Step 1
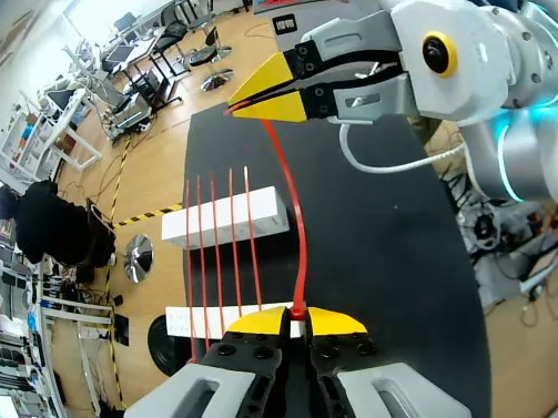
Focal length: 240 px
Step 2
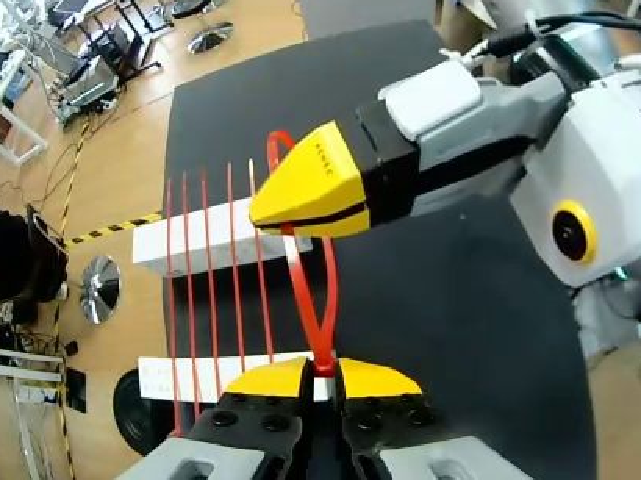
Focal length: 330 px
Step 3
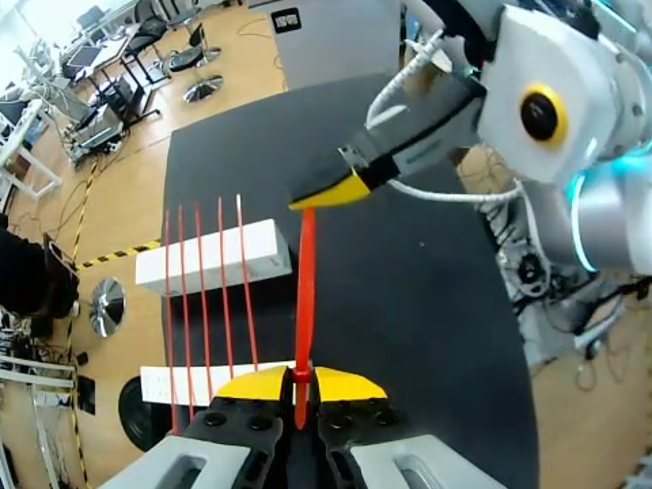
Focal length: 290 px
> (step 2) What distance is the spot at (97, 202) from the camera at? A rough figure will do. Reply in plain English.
Maybe 174 cm.
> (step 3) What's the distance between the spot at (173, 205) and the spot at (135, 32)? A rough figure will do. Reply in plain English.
Roughly 224 cm in a straight line.
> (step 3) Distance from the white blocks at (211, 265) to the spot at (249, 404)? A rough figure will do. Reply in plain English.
Around 40 cm.
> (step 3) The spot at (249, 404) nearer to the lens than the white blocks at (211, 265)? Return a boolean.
true
